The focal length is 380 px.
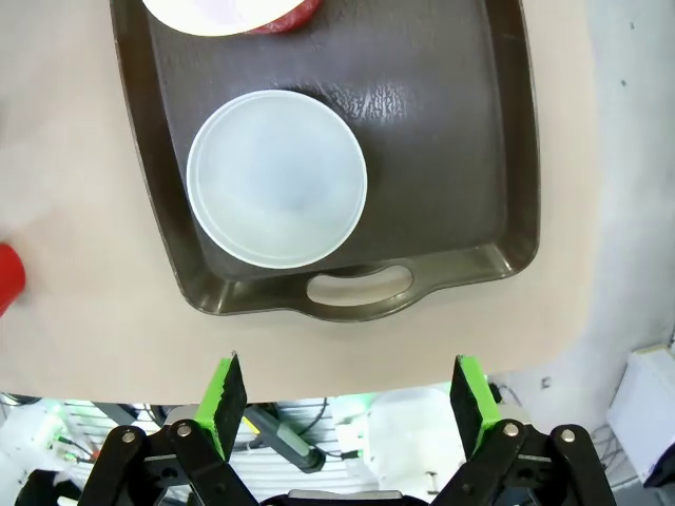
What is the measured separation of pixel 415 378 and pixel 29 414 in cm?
79.7

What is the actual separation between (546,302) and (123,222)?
1.283ft

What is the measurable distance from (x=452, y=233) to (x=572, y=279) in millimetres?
135

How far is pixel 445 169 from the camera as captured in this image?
0.272 metres

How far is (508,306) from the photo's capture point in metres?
0.323

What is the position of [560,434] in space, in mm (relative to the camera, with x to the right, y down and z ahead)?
(64, 50, 89)

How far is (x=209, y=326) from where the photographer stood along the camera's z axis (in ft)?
1.110

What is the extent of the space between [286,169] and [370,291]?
4.50 inches

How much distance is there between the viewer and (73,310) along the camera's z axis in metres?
0.340

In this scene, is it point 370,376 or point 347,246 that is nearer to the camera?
point 347,246

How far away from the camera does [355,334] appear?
338mm

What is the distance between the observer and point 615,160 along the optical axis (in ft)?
3.544

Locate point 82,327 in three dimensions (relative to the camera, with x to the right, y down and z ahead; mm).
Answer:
(-280, 73, 348)

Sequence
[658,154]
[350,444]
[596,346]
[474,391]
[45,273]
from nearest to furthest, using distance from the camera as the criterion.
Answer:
[474,391] < [45,273] < [350,444] < [658,154] < [596,346]

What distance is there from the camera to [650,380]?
1.291 meters

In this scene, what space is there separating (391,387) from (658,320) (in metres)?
1.810

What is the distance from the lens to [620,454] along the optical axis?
181.2 centimetres

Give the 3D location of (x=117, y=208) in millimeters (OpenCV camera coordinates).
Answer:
(-192, -46, 292)

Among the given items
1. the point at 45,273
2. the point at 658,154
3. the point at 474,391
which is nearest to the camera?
the point at 474,391

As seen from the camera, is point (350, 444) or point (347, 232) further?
point (350, 444)

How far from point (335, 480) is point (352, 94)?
66.8 centimetres

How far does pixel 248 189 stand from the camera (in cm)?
26.5

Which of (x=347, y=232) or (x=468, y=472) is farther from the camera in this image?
(x=347, y=232)
